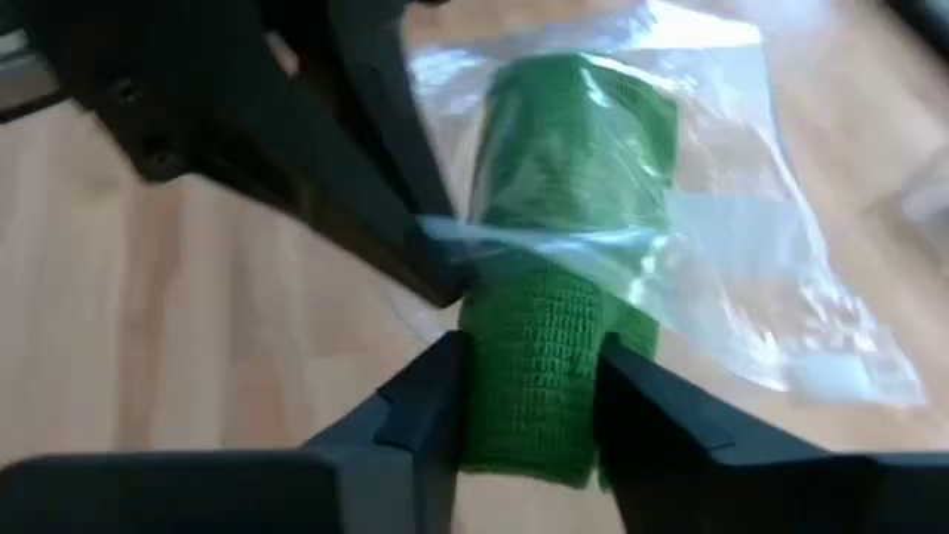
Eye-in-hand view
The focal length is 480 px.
Compute the displacement from the fingertips to the green roll in the end-effector frame. [centimetres] Round it.
Answer: Right: 1 cm, up: 5 cm, forward: 1 cm
